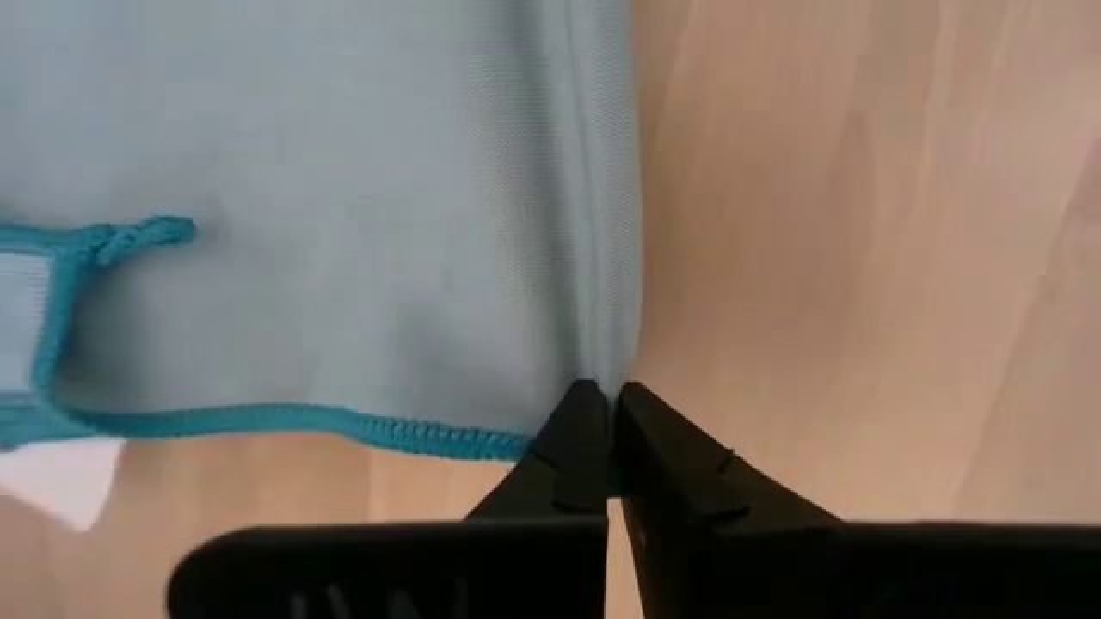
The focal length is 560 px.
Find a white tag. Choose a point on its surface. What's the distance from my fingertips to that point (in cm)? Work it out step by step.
Where the fingertips would meet: at (606, 412), depth ~ 11.0 cm
White tag: at (24, 269), depth ~ 12.5 cm
Ahead = object depth - fingertip depth = 12.5 - 11.0 = 1.5 cm
Right of the fingertips ~ -13.0 cm
Down from the fingertips ~ -2.9 cm
Total distance = sqrt(ahead**2 + right**2 + down**2) = sqrt(1.5**2 + (-13.0)**2 + (-2.9)**2) = 13.4 cm
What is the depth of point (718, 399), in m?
0.131
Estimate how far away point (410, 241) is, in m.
0.124
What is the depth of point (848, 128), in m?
0.113
